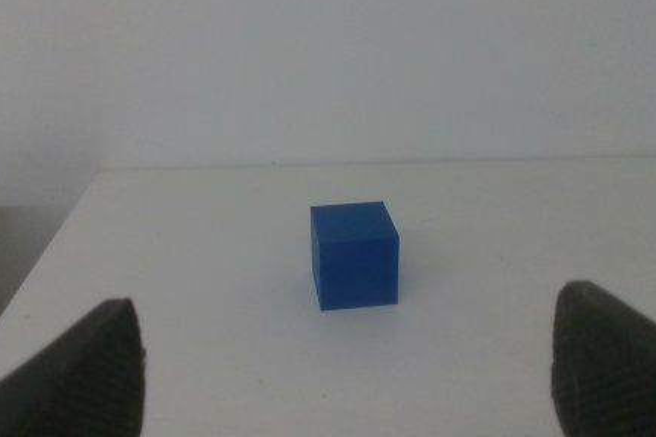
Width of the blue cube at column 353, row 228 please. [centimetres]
About 5.5 centimetres
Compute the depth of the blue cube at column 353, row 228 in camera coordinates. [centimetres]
About 45.1 centimetres
